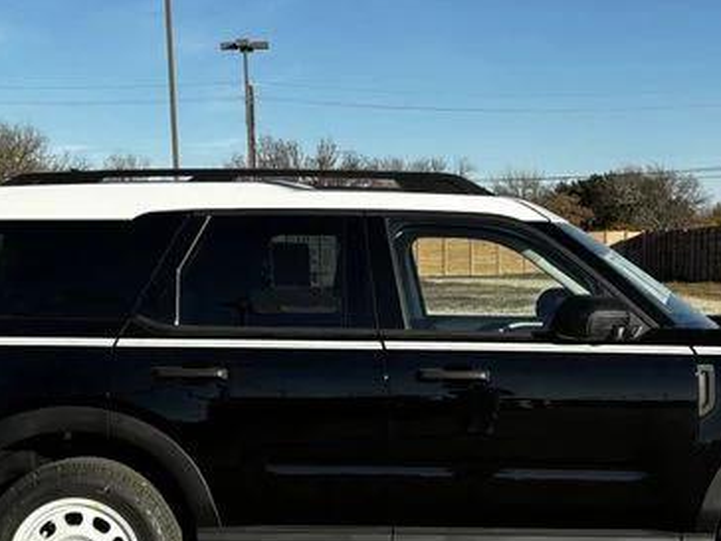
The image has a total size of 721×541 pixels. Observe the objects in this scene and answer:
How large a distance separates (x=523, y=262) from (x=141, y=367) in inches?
65.4

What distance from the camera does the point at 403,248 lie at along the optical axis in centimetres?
472

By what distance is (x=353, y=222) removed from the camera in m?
4.70

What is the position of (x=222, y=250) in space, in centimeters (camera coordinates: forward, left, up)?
(470, 57, 8)

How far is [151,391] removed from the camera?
451 centimetres

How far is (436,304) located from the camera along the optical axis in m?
4.95

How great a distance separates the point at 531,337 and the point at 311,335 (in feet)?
2.92

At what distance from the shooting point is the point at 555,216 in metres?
4.83

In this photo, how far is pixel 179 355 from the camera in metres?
4.52

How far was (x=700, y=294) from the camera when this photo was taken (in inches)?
1375

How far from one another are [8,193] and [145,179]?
57 cm

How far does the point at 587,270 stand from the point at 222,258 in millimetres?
1519

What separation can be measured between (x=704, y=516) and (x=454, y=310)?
4.63ft

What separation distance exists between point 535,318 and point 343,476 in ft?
3.78

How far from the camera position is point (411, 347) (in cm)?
447

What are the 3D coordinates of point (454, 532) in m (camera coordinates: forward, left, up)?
(4.40, -0.38, -1.05)

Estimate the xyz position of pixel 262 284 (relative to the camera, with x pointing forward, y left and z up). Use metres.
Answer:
(4.65, 0.40, -0.06)

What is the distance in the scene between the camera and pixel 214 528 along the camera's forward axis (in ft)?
14.8
